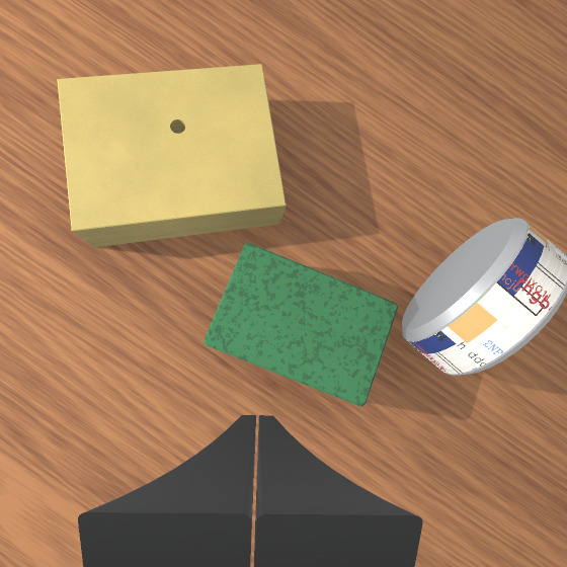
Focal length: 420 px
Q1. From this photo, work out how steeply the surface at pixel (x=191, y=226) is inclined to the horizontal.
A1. 90 degrees

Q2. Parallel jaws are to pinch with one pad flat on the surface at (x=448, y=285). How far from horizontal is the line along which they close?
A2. 0 degrees

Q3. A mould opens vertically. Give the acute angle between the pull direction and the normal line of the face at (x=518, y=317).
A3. 21 degrees

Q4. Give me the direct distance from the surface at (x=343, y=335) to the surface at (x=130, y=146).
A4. 15 cm

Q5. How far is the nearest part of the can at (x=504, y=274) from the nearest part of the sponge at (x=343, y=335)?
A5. 1 cm

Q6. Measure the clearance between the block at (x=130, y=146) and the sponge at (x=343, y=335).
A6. 2 cm

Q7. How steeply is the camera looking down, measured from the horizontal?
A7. 79 degrees

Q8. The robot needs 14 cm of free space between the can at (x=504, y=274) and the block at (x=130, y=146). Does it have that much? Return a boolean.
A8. false

